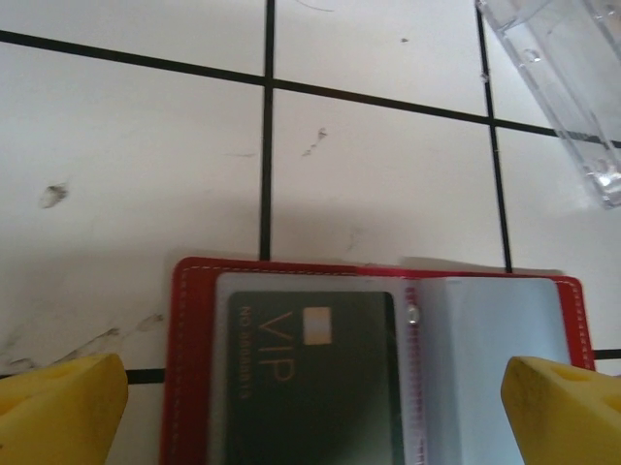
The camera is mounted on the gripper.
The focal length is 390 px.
EE-frame delta to the red card holder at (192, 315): Left: 3.5 cm, up: 0.3 cm and forward: 1.9 cm
fingertip-to-dark VIP credit card distance: 1.9 cm
